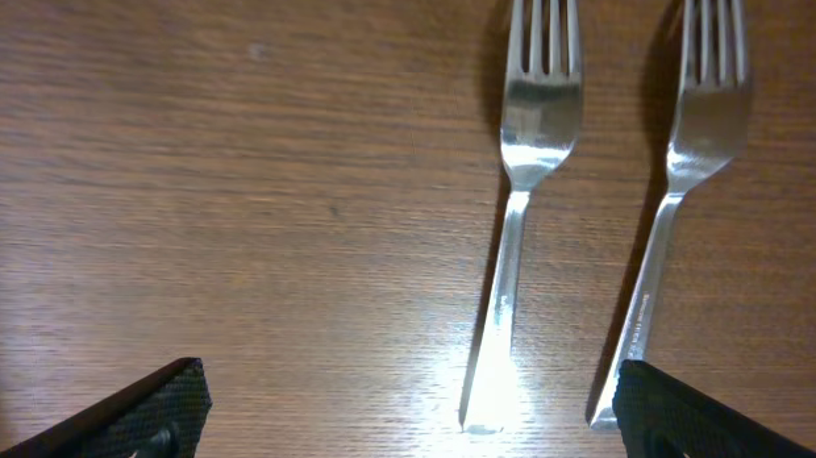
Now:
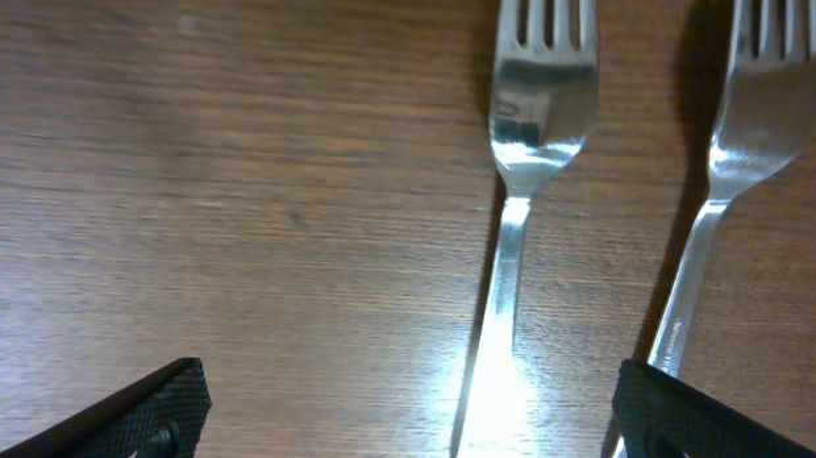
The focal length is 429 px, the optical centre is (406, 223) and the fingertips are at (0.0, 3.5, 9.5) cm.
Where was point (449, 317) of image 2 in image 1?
[460, 294]
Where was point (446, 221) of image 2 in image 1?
[460, 213]
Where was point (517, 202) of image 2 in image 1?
[520, 195]
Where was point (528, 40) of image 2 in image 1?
[530, 66]
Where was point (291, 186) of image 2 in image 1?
[332, 184]
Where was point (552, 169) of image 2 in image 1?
[545, 169]
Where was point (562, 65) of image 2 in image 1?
[556, 86]
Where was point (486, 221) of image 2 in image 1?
[492, 213]
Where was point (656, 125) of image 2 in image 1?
[626, 134]
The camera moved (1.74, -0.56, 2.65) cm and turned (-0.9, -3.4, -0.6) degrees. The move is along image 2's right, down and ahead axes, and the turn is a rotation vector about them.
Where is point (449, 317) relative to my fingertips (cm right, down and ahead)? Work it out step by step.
Match in image 1: (460, 294)
Lens distortion: small
Without the rotation = (460, 294) rotated by (0.9, 3.4, 0.6) degrees = (485, 288)
Shift in x = 485 - 449 = 36 px
Pixels from centre = 485 - 406 = 79 px
Depth = (focal length * move right - pixels from centre * move ahead) / shift = (429 * 1.74 - 79 * 2.65) / 36 = (746.46 - 209.35) / 36 = 537.11 / 36 = 14.9 cm
Right of the camera = (x - centre x) * depth / focal length = (449 - 406) * 14.9 / 429 = 1.5 cm
Down from the camera = (y - centre y) * depth / focal length = (317 - 223) * 14.9 / 429 = 3.3 cm
From the fingertips = (right, down, depth) - fingertips = (1.5, 3.3, 14.9) - (0.0, 3.5, 9.5) = (1.5, -0.2, 5.4) cm
Between the fingers? no
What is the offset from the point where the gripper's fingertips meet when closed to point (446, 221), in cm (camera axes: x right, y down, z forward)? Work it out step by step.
Match in image 1: (460, 213)
Lens distortion: small
Without the rotation = (460, 213) rotated by (0.9, 3.4, 0.6) degrees = (486, 207)
Shift in x = 486 - 446 = 40 px
Pixels from centre = 486 - 406 = 80 px
Depth = (focal length * move right - pixels from centre * move ahead) / shift = (429 * 1.74 - 80 * 2.65) / 40 = (746.46 - 212) / 40 = 534.46 / 40 = 13.4 cm
Right of the camera = (x - centre x) * depth / focal length = (446 - 406) * 13.4 / 429 = 1.2 cm
Down from the camera = (y - centre y) * depth / focal length = (221 - 223) * 13.4 / 429 = -0.1 cm
From the fingertips = (right, down, depth) - fingertips = (1.2, -0.1, 13.4) - (0.0, 3.5, 9.5) = (1.2, -3.6, 3.9) cm
Between the fingers? no
